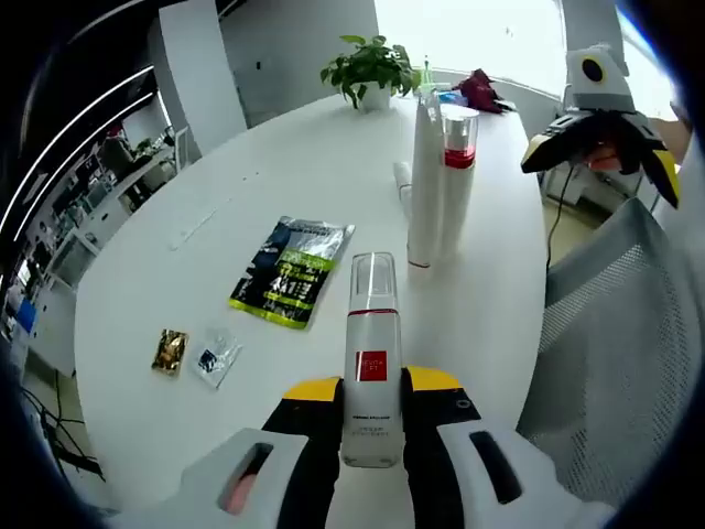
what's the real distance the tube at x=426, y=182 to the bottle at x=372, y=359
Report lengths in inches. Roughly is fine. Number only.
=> 5
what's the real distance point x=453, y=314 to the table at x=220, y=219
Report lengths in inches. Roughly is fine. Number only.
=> 17
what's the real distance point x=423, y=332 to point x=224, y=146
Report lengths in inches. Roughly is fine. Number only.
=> 43
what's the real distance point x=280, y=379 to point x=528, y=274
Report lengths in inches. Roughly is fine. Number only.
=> 12
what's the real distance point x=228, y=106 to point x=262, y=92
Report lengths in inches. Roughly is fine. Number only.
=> 29
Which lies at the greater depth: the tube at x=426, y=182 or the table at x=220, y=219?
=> table
